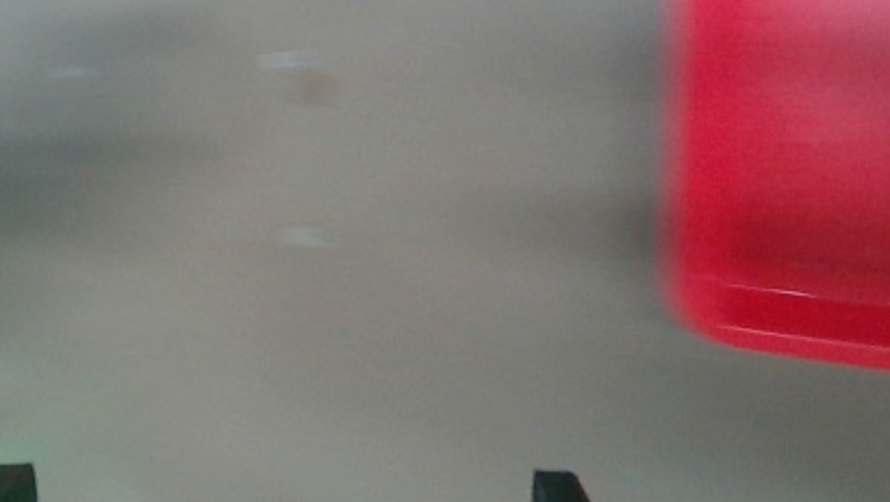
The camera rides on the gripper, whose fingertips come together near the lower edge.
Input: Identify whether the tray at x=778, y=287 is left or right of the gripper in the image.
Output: right
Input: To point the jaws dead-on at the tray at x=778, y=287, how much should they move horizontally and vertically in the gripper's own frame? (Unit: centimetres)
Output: right by 25.4, then down by 3.5
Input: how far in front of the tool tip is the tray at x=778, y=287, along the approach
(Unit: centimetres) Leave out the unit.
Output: 29.9
